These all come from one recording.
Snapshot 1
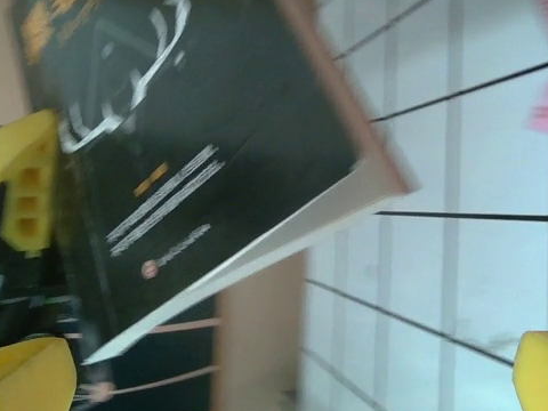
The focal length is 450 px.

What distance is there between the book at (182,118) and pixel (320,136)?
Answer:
The distance separating the book at (182,118) and pixel (320,136) is roughly 5.5 centimeters.
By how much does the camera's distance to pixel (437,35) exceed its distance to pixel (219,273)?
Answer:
The distance from the camera to pixel (437,35) exceeds that to pixel (219,273) by 24.8 centimeters.
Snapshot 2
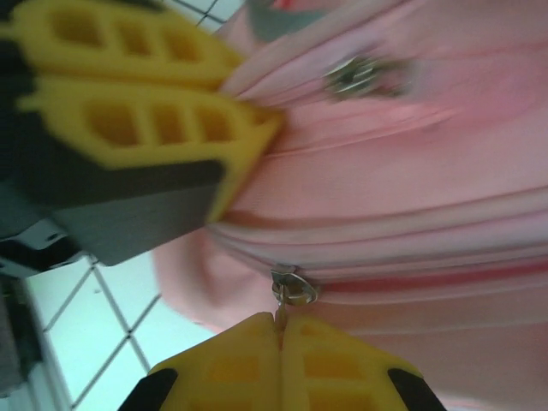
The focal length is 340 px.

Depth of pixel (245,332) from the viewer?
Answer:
Pixel (245,332) has a depth from the camera of 7.9 centimeters.
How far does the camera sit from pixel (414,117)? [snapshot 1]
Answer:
The estimated depth of pixel (414,117) from the camera is 42.0 centimeters.
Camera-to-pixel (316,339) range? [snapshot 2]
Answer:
The scene depth at pixel (316,339) is 7.5 centimeters.
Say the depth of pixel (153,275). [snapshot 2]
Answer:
The z-distance from the camera to pixel (153,275) is 32.3 centimeters.
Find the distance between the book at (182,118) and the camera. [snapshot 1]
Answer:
The z-distance from the camera to the book at (182,118) is 15.3 centimeters.
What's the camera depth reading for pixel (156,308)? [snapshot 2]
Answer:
Judging by eye, pixel (156,308) is 31.0 centimeters from the camera.
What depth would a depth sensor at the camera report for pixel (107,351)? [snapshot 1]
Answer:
Measured from the camera, pixel (107,351) is 17.6 centimeters away.
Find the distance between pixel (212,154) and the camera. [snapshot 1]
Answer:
Relative to the camera, pixel (212,154) sits at a depth of 14.4 centimeters.
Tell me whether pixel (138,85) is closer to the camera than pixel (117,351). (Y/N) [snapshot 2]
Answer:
Y.
